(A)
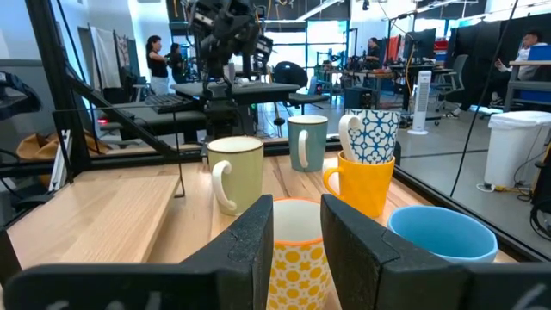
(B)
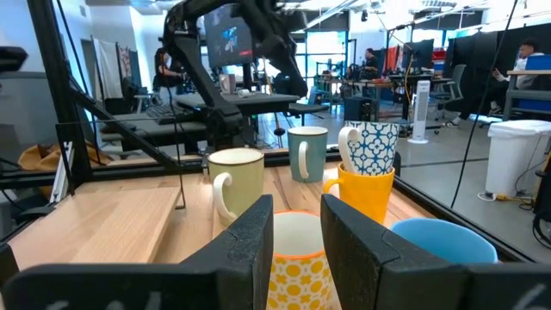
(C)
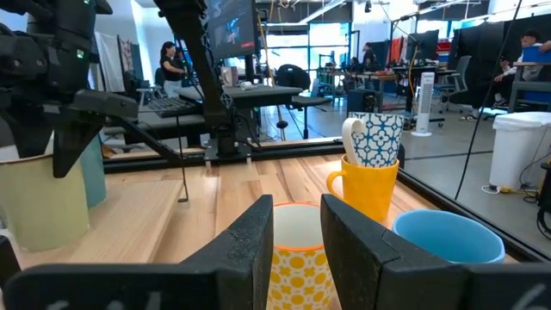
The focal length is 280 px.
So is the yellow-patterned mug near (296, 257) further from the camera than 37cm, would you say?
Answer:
no
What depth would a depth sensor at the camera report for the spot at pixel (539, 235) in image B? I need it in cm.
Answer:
204.9cm
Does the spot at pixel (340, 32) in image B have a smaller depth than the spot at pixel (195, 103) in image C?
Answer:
no
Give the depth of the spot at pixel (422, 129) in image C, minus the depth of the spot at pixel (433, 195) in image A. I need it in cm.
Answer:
369.9cm
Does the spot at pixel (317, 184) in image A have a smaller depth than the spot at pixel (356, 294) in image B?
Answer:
no
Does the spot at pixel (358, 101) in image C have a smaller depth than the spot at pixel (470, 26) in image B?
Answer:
yes
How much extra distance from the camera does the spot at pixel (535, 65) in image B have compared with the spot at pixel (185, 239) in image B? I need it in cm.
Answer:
286.1cm
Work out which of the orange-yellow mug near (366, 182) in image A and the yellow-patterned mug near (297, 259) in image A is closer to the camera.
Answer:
the yellow-patterned mug
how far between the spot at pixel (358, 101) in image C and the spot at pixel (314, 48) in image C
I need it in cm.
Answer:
152.2cm
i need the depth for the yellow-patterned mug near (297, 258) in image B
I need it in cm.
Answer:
23.1cm
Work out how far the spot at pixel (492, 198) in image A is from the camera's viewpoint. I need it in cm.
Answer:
247.3cm
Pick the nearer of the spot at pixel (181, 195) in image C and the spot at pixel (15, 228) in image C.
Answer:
the spot at pixel (15, 228) in image C
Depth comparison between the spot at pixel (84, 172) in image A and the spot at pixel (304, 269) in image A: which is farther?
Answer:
the spot at pixel (84, 172) in image A
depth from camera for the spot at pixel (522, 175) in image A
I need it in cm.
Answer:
260.8cm
